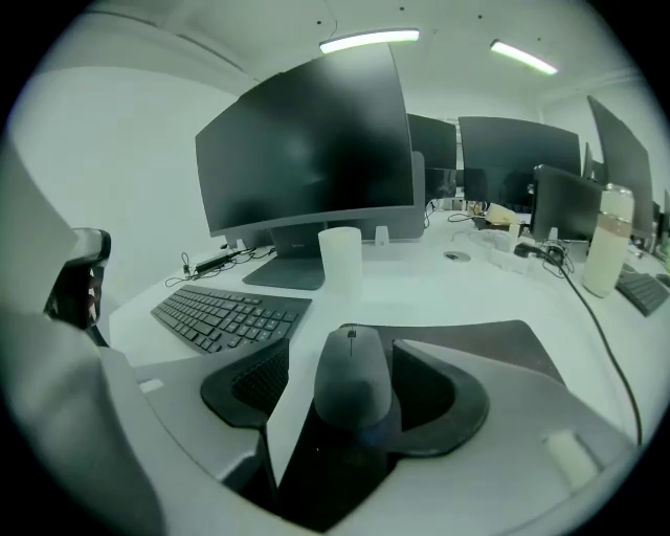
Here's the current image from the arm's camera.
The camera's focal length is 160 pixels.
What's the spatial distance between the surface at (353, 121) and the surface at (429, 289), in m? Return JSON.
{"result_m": 0.296}

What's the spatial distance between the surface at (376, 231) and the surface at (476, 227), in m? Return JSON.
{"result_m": 0.437}

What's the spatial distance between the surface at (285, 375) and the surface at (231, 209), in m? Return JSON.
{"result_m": 0.398}

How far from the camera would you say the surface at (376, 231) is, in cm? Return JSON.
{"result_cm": 44.4}

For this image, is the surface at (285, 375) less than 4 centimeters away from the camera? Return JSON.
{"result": false}

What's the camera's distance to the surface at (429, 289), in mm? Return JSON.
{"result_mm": 238}

